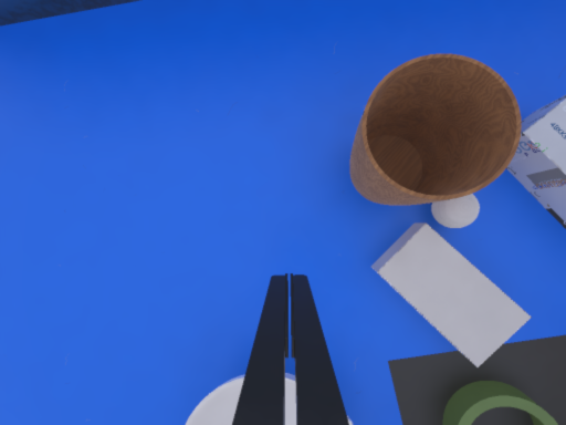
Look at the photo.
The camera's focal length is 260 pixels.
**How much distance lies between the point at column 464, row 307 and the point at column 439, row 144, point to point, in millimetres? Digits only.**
154

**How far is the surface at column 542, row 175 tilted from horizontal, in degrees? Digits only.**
90

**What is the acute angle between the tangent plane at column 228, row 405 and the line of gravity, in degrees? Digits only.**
42

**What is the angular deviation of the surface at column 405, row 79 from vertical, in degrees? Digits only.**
1

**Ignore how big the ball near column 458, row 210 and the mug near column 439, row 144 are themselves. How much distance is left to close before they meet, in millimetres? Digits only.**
13

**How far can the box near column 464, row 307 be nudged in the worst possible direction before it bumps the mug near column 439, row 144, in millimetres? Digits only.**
23

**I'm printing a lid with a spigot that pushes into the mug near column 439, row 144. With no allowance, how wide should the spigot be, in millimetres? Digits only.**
89

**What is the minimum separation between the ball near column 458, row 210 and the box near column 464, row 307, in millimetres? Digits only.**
13

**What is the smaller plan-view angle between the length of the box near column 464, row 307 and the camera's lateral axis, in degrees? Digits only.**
44

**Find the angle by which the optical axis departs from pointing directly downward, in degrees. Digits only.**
8

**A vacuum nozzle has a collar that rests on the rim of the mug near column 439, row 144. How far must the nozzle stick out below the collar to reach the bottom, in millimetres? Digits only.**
124

